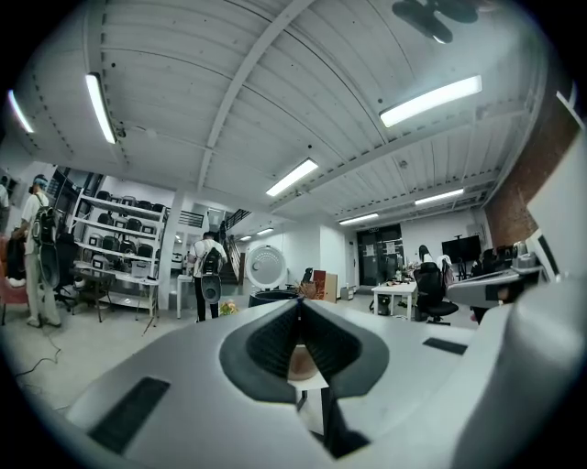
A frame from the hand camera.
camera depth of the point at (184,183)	2.6 m
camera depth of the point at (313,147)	1.9 m
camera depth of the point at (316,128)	1.6 m
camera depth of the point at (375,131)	1.5 m
